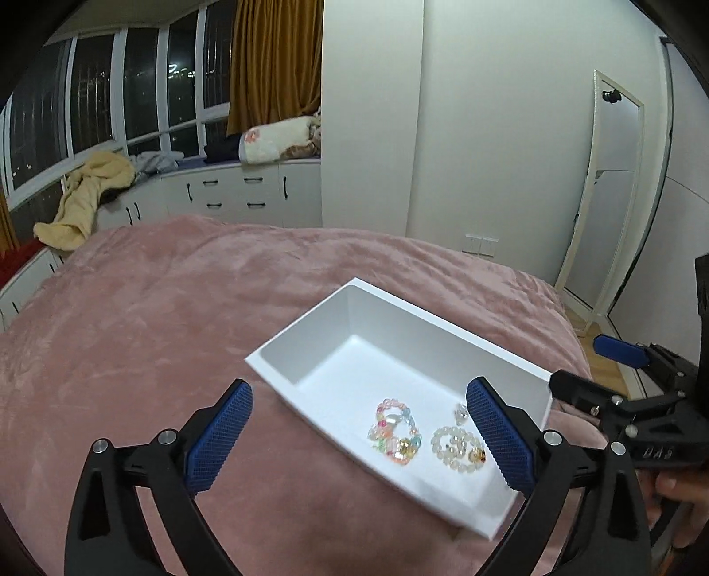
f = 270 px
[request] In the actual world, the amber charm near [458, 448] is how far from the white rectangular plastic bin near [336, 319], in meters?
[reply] 0.23
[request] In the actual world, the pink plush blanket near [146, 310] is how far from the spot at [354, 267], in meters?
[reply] 0.43
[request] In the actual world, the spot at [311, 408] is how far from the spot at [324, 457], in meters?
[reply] 0.09
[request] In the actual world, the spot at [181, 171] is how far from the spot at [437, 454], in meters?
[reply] 2.12
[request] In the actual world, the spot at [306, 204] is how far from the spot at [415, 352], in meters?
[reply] 1.35
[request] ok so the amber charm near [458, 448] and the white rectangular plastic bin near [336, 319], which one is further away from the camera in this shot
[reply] white rectangular plastic bin
